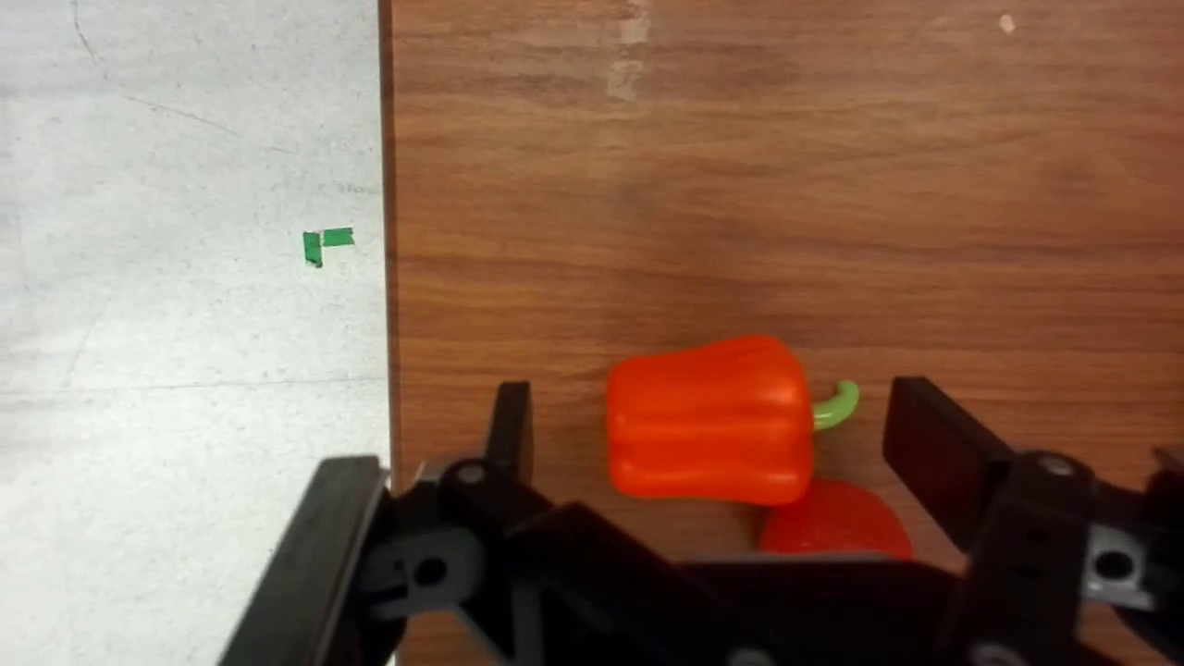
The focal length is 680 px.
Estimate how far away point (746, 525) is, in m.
0.23
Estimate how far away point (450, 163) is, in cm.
21.2
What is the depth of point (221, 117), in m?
0.91
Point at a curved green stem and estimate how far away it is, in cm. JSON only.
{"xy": [832, 410], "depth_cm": 19.5}
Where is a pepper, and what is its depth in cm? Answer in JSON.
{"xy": [713, 422], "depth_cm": 18.2}
